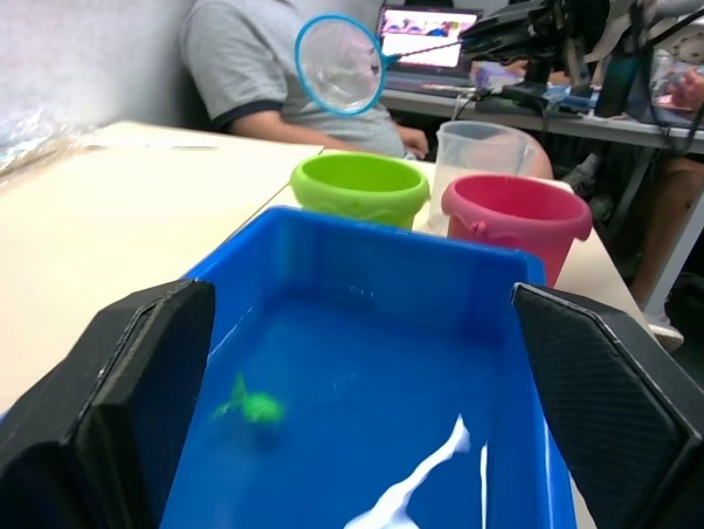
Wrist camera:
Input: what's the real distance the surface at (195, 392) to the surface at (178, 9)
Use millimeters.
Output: Close to 971 mm.
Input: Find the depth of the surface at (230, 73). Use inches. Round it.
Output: 35 in from the camera.
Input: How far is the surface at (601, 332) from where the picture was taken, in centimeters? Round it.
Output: I'd say 7 cm.
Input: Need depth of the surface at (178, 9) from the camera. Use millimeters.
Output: I'd estimate 861 mm.
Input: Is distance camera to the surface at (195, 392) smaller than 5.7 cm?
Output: no
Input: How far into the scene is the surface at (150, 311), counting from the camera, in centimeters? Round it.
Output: Approximately 7 cm.
